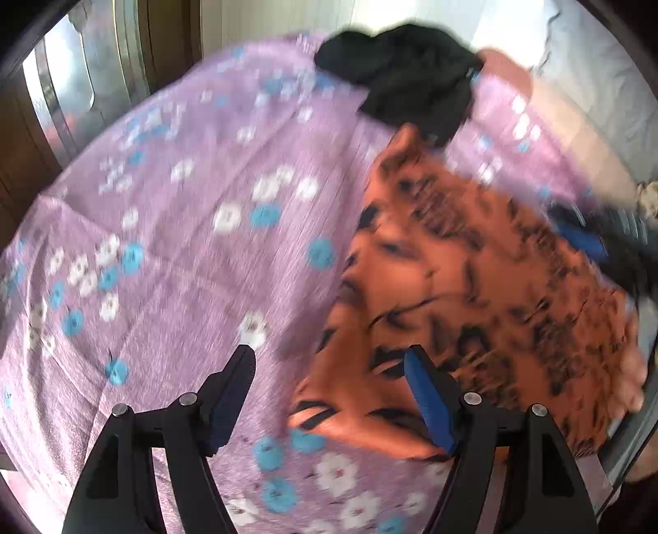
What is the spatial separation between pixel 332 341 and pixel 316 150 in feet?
0.681

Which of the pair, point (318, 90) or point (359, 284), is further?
point (318, 90)

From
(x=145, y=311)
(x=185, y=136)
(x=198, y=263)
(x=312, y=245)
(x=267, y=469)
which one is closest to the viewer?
(x=267, y=469)

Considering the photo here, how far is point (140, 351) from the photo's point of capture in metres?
0.125

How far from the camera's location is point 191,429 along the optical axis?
0.189 feet

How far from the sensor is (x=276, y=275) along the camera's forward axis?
17.0 centimetres

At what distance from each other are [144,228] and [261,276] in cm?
11.5

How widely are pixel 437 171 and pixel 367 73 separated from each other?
0.199 m

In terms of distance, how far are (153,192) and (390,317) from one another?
230 millimetres

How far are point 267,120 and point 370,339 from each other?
0.928ft

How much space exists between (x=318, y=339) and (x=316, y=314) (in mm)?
17

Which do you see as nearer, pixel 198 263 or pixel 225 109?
pixel 198 263

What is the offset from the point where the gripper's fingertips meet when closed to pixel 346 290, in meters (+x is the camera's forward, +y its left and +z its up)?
(0.014, -0.011, 0.030)

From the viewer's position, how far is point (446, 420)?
0.222 ft

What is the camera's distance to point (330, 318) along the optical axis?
0.136 meters

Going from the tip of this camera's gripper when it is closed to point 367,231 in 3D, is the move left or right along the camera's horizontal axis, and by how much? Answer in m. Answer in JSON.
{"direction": "right", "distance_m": 0.027}

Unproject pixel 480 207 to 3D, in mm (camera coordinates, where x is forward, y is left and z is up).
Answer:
(227, -162, 79)

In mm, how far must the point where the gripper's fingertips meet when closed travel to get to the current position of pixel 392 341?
38

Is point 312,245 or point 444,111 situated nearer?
point 312,245

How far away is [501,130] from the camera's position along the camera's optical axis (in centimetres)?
32.8

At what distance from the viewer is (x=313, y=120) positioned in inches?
10.82

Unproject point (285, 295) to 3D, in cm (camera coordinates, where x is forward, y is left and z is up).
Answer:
(16.5, 2.8, -0.9)

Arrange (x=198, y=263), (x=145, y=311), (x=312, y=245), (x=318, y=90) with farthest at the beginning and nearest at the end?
(x=318, y=90)
(x=312, y=245)
(x=198, y=263)
(x=145, y=311)

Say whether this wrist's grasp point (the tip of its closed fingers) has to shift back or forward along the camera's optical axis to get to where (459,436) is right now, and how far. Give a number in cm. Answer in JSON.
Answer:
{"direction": "back", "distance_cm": 7.1}

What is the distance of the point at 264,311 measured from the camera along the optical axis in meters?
0.156

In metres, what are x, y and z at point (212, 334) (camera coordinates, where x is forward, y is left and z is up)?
(0.143, 0.072, -0.033)

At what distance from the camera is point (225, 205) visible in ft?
0.626
